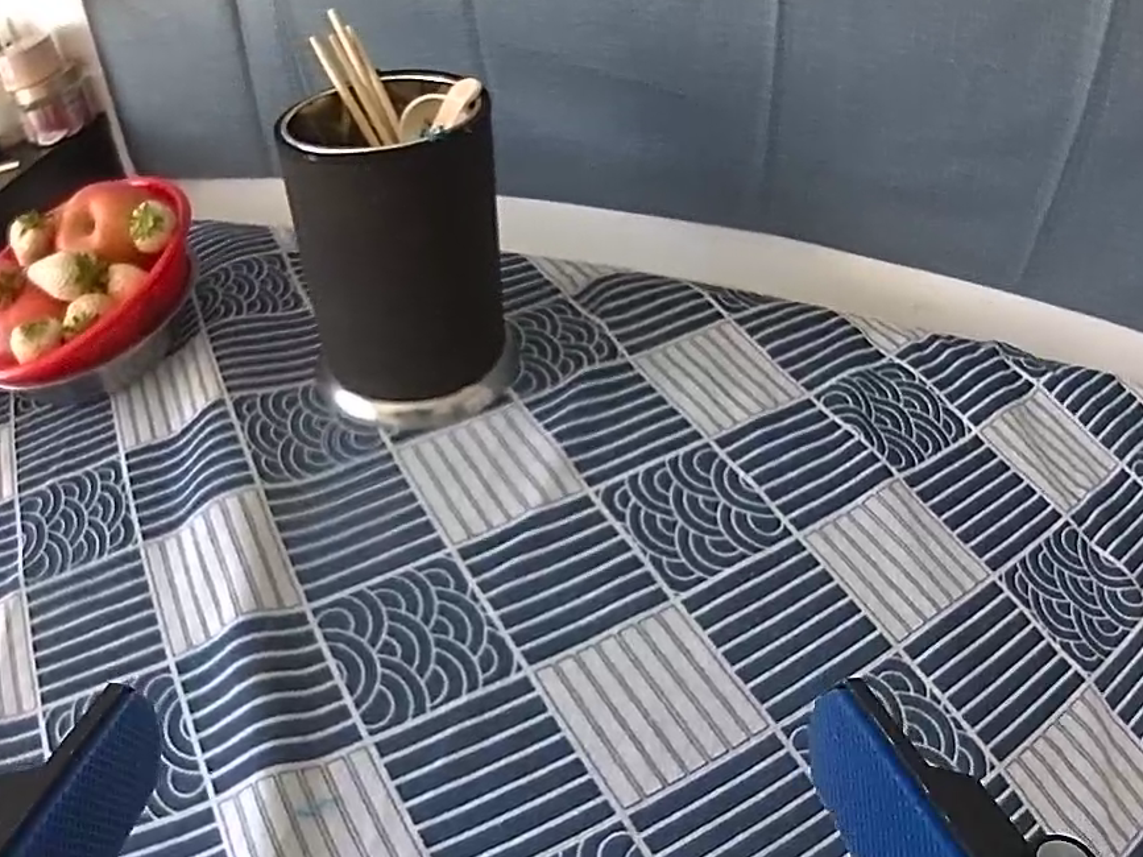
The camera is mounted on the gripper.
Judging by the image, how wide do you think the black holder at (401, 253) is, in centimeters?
10.0
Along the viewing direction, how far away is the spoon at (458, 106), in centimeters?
37.0
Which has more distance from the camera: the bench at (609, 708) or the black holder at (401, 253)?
black holder
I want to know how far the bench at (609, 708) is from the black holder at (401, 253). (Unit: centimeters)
22.5
